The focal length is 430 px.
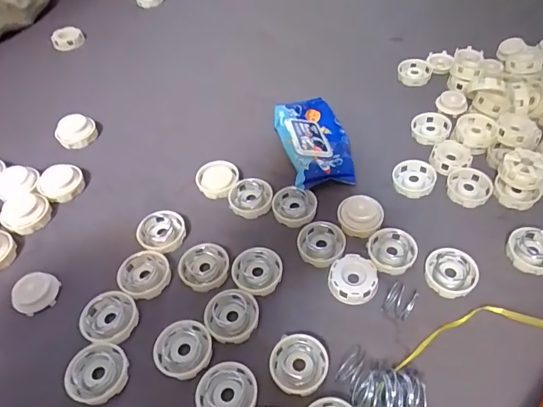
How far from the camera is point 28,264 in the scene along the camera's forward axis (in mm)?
592

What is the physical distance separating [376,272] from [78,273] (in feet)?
1.232

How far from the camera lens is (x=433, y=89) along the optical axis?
0.825 m

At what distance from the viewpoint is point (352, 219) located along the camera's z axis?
559 millimetres

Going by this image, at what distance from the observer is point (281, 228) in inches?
23.10

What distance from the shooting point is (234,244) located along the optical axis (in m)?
0.576

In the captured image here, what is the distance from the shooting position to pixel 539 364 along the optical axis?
0.442 meters

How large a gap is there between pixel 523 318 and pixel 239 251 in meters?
0.345

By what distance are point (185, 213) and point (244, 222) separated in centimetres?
8.4

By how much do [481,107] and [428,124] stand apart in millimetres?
96

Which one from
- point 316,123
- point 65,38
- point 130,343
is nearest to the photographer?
point 130,343

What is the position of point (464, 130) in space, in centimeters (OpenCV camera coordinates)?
(30.5, -11.6, 66.1)

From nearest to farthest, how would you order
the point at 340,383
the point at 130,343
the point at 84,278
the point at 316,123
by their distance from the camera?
the point at 340,383 < the point at 130,343 < the point at 84,278 < the point at 316,123

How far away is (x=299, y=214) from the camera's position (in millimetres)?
591

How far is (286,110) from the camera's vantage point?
2.215 ft

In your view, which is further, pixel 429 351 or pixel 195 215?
pixel 195 215

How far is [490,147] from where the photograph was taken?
2.103 feet

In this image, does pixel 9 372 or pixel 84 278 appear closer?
pixel 9 372

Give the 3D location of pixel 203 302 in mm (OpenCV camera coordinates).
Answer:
(-88, 129, 569)

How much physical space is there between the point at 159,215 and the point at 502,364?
0.451 meters

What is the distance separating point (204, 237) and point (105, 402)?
22.2 centimetres

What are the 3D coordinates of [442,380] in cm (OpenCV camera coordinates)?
(18.2, 18.9, 44.9)

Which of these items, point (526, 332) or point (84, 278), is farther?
point (84, 278)
